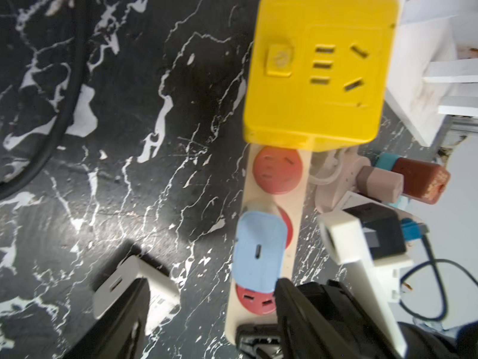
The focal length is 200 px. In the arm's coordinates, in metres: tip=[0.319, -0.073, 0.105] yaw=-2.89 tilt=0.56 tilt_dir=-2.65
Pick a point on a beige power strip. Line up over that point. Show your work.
Beige power strip: at (290, 201)
Going straight down, the gripper lands at: (155, 203)
Offset right in the image ≈ 0.072 m
Offset up in the image ≈ 0.018 m
Image right, in the arm's axes = (cos(yaw), sin(yaw)) = (cos(-2.89), sin(-2.89)) = (-0.969, -0.249)
Image up, in the arm's axes = (-sin(yaw), cos(yaw)) = (0.249, -0.969)
Move = offset right × image right + offset up × image up = 0.072 × (-0.969, -0.249) + 0.018 × (0.249, -0.969) = (-0.065, -0.035) m
Target = tip + move = (0.319, -0.073) + (-0.065, -0.035) = (0.254, -0.108) m
Distance to move = √((-0.065)² + (-0.035)²) = 0.074 m
Lined up before moving (within 0.02 m)? 0.074 ≥ 0.02, so no
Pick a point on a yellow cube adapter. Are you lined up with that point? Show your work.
Yellow cube adapter: at (322, 42)
Going straight down, the gripper lands at: (155, 203)
Offset right in the image ≈ 0.054 m
Offset up in the image ≈ 0.101 m
Image right, in the arm's axes = (cos(yaw), sin(yaw)) = (cos(-2.89), sin(-2.89)) = (-0.969, -0.249)
Image up, in the arm's axes = (-sin(yaw), cos(yaw)) = (0.249, -0.969)
Move = offset right × image right + offset up × image up = 0.054 × (-0.969, -0.249) + 0.101 × (0.249, -0.969) = (-0.027, -0.111) m
Target = tip + move = (0.319, -0.073) + (-0.027, -0.111) = (0.292, -0.184) m
Distance to move = √((-0.027)² + (-0.111)²) = 0.114 m
Lined up (within 0.02 m)? 0.114 ≥ 0.02, so no
